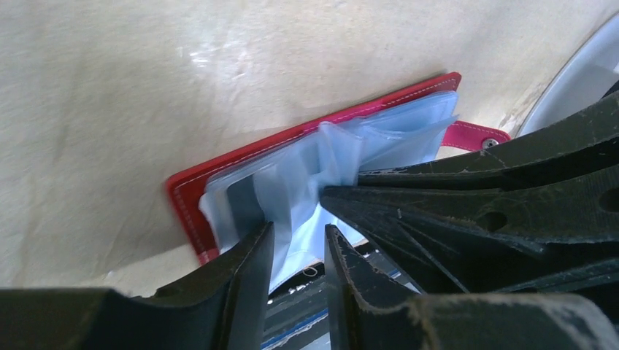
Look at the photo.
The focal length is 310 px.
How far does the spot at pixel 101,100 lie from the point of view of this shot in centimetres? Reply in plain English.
Measured from the camera, the spot at pixel 101,100 is 8.4cm away.

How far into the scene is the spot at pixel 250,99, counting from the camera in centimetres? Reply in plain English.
Relative to the camera, the spot at pixel 250,99 sits at a depth of 11.2cm.

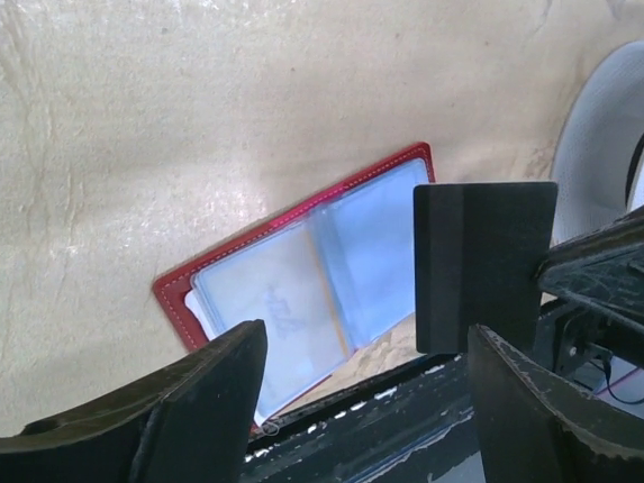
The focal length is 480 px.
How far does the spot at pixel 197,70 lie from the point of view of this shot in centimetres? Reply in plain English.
Measured from the camera, the spot at pixel 197,70 is 19.8cm away.

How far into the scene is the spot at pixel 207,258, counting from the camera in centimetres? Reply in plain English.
Relative to the camera, the spot at pixel 207,258 sits at a depth of 22.2cm.

